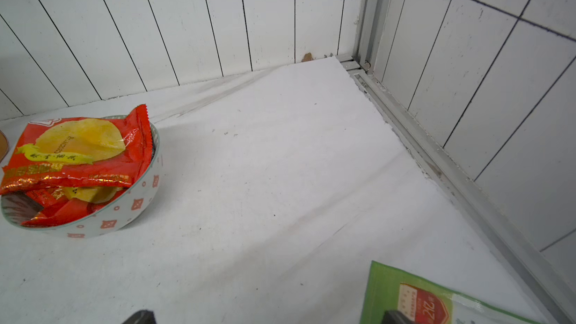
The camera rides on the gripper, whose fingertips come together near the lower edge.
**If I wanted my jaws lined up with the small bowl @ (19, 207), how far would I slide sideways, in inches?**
Left 6.6 inches

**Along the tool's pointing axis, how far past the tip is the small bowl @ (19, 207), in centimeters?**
About 7.2 centimeters

